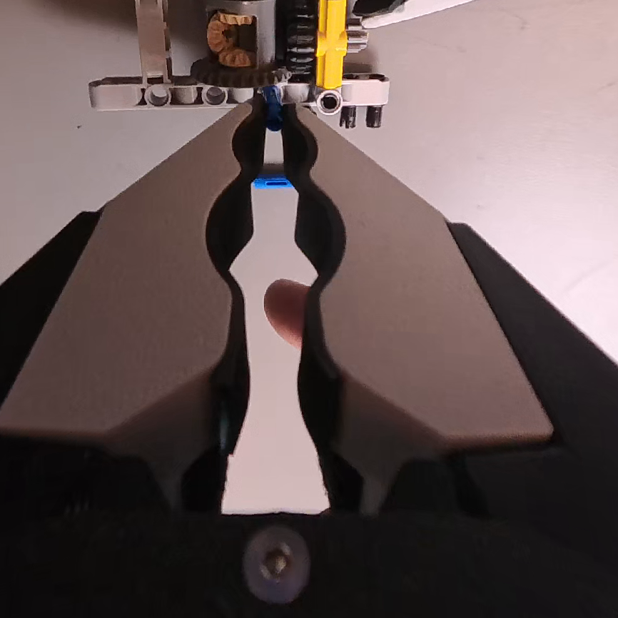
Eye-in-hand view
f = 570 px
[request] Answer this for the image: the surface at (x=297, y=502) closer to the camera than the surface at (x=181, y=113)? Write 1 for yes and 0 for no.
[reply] 0
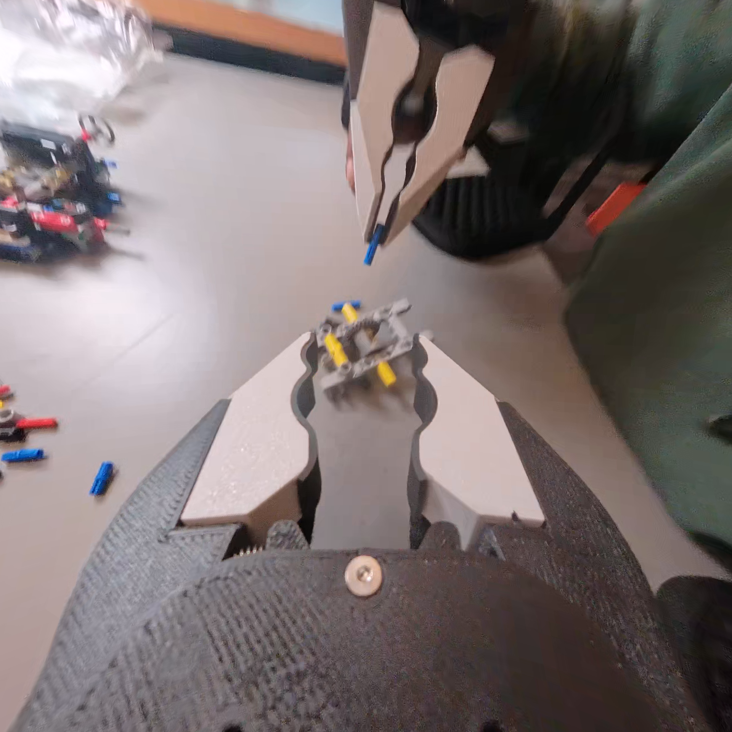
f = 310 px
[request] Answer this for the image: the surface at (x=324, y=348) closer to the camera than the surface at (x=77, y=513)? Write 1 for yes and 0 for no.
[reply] 0
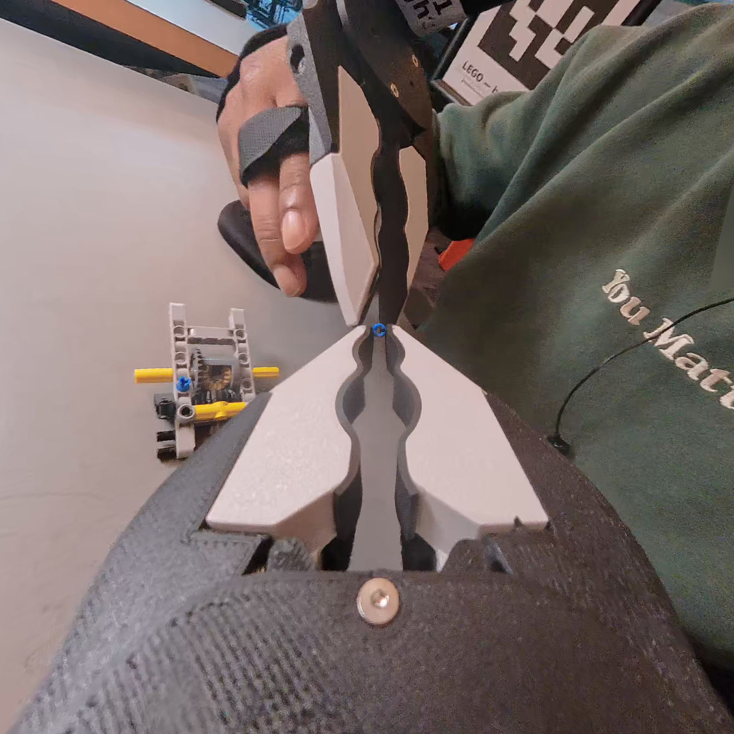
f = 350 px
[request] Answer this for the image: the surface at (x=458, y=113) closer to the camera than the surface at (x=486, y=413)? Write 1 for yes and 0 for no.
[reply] 0
